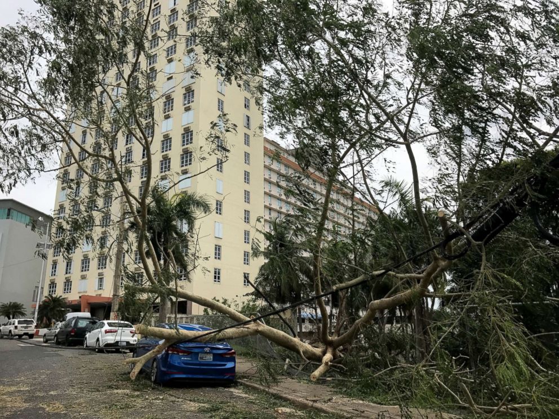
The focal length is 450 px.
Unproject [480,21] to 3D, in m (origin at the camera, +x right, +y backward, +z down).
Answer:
(3.18, -7.04, -2.97)

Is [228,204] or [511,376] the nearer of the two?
[511,376]

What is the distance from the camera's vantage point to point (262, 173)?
1876 inches

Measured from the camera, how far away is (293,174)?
9.42 meters

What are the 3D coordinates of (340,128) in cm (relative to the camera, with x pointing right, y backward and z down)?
(97, -714, -130)

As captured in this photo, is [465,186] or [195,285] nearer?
[465,186]

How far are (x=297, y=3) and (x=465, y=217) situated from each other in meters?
4.39

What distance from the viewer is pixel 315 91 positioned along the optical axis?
7141 mm

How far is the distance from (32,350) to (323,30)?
20677mm

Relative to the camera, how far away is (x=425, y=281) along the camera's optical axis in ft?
23.5

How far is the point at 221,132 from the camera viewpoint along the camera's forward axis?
38.5 feet

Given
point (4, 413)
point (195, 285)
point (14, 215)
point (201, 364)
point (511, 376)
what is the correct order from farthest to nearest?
point (14, 215), point (195, 285), point (201, 364), point (4, 413), point (511, 376)

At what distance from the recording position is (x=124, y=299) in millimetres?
10289

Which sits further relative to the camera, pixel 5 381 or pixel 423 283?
pixel 5 381

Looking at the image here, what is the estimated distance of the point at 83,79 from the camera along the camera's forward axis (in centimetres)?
1065

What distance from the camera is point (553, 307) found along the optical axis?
8.90m

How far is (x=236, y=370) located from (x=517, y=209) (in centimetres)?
978

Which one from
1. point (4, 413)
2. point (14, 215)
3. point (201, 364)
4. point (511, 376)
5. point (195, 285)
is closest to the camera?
point (511, 376)

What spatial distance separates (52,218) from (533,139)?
12415 millimetres

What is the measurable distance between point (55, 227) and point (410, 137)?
372 inches

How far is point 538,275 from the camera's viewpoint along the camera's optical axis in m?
6.97

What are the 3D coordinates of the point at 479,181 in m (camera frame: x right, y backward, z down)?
(3.14, -6.99, -0.45)

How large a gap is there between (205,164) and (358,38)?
105ft
